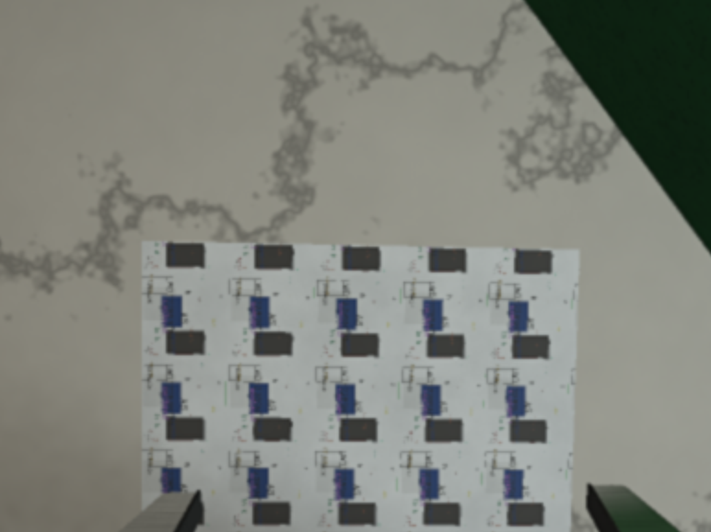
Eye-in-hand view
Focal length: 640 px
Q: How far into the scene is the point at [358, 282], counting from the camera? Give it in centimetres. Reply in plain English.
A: Looking through the camera, the point at [358, 282] is about 43.7 cm away.
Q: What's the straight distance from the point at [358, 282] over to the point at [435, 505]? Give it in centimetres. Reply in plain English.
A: distance from the point at [358, 282] to the point at [435, 505] is roughly 16.4 cm
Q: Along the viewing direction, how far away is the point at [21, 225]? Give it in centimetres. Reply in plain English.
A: Measured from the camera, the point at [21, 225] is 44.2 cm away.
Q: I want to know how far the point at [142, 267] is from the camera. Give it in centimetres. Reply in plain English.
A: In this image, the depth of the point at [142, 267] is roughly 44.0 cm.
